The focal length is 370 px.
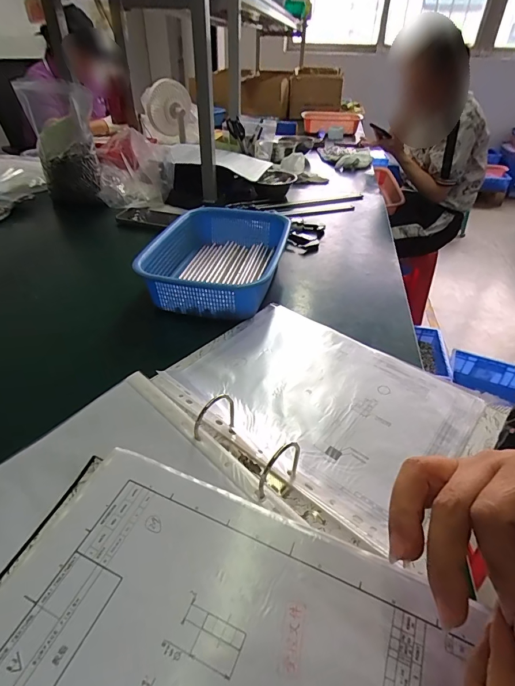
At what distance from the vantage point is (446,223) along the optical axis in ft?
4.526

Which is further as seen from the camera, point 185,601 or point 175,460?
point 175,460

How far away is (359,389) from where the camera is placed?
44.4 centimetres

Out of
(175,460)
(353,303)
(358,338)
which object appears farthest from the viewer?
(353,303)

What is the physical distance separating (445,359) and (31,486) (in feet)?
4.411

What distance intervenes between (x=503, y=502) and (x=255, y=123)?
1145 mm

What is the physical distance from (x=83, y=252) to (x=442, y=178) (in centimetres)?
118.0

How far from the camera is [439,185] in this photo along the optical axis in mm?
1311

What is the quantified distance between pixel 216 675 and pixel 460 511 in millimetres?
157

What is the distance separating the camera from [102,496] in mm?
272

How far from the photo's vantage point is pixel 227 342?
51.7 cm

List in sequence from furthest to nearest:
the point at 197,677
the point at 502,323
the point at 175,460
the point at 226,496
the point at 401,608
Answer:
the point at 502,323
the point at 175,460
the point at 226,496
the point at 401,608
the point at 197,677

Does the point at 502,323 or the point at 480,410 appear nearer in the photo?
the point at 480,410

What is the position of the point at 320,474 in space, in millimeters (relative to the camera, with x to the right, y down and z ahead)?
(59, 125, 356)

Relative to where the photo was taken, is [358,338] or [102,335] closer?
[358,338]

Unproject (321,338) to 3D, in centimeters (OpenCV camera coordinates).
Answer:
(9.0, -0.7, 52.4)

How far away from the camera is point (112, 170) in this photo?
0.945 m

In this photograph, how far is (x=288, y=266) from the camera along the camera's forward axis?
698mm

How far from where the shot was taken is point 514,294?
6.703ft

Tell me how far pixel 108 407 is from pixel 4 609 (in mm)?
172

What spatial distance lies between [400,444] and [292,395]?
4.98 inches

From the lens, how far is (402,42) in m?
1.195

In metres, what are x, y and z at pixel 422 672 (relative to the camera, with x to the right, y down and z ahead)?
(0.091, 0.181, 0.206)
